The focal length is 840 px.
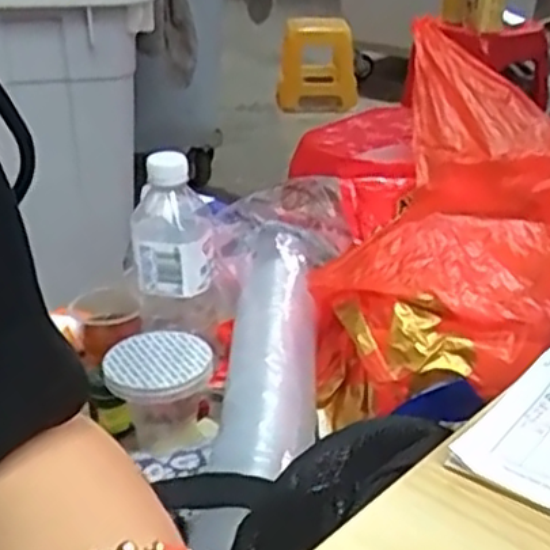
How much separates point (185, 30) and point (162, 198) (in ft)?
4.248

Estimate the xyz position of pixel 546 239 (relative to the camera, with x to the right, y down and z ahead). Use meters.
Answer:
(0.203, -0.026, 0.616)

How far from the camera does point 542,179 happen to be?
23.94 inches

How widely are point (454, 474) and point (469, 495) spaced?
0.013 metres

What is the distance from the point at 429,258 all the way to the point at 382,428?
18.9cm

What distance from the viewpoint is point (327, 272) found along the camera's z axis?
2.118 ft

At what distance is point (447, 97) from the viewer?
61.5cm

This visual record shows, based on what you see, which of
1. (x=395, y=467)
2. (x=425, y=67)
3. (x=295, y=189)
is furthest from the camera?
(x=295, y=189)

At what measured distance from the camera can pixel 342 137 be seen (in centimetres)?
136.2

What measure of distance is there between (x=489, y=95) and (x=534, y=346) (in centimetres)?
18.5

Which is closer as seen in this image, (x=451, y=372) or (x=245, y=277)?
(x=451, y=372)

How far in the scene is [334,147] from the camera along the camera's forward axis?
4.521 ft

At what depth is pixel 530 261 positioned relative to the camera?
60.8 cm

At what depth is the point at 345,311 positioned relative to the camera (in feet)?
2.068

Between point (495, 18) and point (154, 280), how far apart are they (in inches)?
67.17

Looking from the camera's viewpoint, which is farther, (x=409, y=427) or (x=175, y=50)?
(x=175, y=50)

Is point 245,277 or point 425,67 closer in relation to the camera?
point 425,67

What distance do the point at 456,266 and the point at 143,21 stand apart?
886mm

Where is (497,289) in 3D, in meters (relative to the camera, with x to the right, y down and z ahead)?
(0.161, 0.011, 0.596)

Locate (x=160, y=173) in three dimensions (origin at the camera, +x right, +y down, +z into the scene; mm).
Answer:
(-89, -80, 670)

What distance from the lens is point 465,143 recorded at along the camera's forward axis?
1.991ft

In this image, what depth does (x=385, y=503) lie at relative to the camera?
1.188 ft

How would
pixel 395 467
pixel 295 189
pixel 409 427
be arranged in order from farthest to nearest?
pixel 295 189 > pixel 409 427 > pixel 395 467
